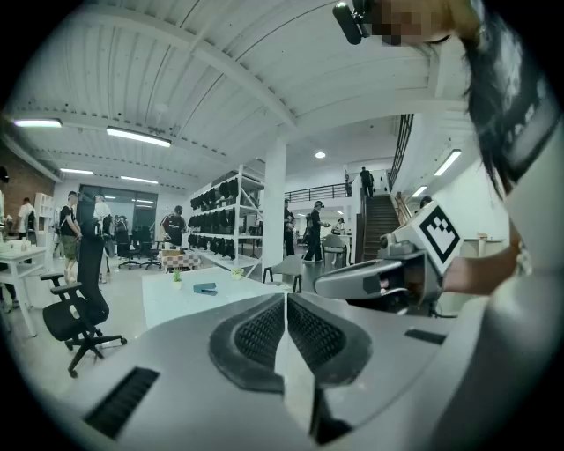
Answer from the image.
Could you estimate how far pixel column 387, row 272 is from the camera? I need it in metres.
0.118 m or so.
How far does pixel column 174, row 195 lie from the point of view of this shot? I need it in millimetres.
I'd estimate 4659 mm.
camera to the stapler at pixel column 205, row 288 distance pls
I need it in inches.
I'd say 23.8 in.
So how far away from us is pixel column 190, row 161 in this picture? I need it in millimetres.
3064 mm.
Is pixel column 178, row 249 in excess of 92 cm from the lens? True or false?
True.
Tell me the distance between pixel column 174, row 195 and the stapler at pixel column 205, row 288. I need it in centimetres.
Roughly 605.8 cm.
